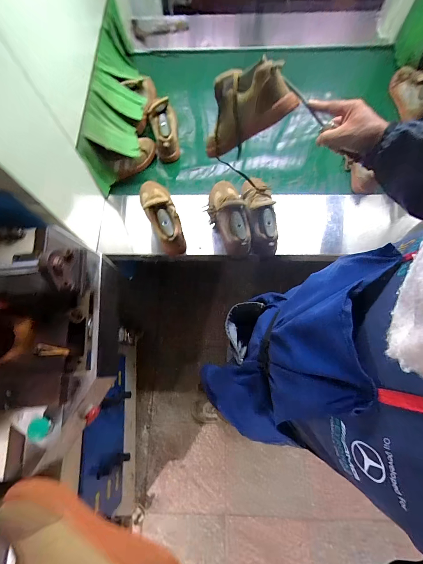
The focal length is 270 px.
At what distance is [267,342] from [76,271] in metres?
0.421

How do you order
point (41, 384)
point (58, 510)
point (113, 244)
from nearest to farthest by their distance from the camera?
point (58, 510), point (41, 384), point (113, 244)

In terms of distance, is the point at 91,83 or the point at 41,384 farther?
the point at 91,83

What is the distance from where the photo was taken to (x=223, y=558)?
3.832 feet

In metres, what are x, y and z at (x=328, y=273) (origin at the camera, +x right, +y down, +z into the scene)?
(0.187, -0.013, 0.425)

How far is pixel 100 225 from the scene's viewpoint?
102.9 centimetres

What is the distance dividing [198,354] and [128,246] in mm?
686

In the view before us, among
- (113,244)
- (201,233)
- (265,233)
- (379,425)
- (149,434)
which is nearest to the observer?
(379,425)

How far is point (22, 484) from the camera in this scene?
0.383 meters

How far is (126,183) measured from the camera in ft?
3.082

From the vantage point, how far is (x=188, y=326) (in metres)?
1.388

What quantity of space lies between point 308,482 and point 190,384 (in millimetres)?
710

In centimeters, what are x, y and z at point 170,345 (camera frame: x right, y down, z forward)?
(-21.3, 32.9, 139.2)

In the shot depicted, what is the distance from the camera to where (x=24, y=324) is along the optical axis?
590mm

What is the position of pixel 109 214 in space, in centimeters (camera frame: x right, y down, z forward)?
(-37.9, -25.4, 99.6)

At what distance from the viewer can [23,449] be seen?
1.667 feet

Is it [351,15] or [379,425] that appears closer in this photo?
[379,425]

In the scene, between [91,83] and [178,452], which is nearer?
[91,83]

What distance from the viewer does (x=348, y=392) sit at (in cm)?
26.8

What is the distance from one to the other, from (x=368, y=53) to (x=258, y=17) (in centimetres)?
56.1

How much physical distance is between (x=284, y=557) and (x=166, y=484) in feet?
1.947

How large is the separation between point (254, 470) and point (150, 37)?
1936 millimetres

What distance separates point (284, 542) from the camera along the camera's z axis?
3.886ft
